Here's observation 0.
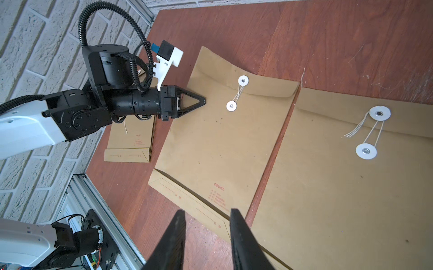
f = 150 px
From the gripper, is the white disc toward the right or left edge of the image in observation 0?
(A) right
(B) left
A
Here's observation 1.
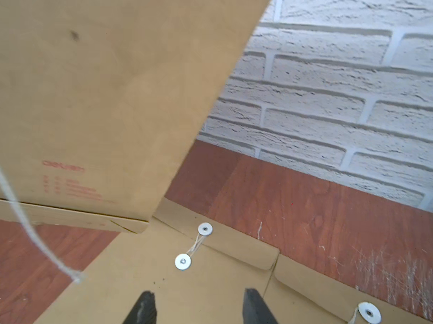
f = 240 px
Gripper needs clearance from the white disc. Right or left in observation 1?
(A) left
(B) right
A
